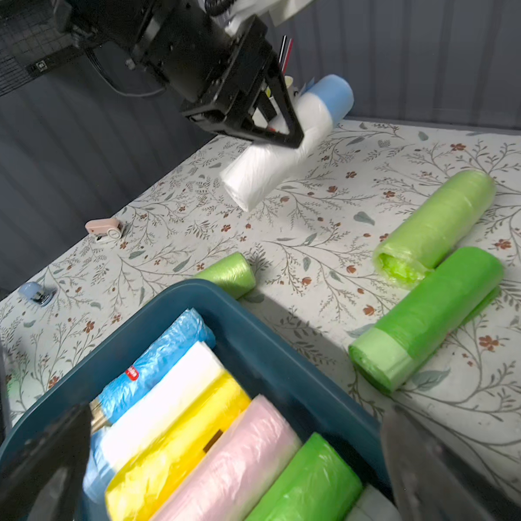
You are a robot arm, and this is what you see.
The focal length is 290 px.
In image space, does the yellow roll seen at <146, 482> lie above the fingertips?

No.

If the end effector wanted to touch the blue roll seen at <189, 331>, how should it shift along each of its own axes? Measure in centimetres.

5.3 centimetres to the left, 11.1 centimetres down and 17.3 centimetres forward.

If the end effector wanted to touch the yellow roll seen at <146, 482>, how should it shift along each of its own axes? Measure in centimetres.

7.1 centimetres to the left, 15.3 centimetres down and 6.3 centimetres forward.

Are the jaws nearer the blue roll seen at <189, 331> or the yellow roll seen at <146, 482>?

The yellow roll.

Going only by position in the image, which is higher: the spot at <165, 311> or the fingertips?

The spot at <165, 311>.

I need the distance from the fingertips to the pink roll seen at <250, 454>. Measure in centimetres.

About 13.7 centimetres.

